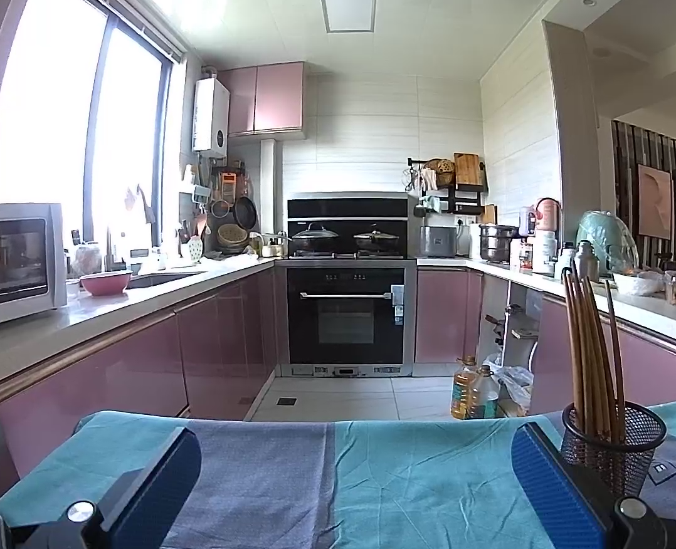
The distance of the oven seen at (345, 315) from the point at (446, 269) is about 0.72 m.
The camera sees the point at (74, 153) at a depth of 1.40 m.
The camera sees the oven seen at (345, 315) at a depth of 2.49 m.
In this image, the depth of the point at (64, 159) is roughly 1.33 m.
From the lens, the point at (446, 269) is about 2.41 m away.
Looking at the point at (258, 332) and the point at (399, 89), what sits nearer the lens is the point at (258, 332).
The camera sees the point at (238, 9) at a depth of 1.80 m.
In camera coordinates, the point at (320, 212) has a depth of 2.84 m.
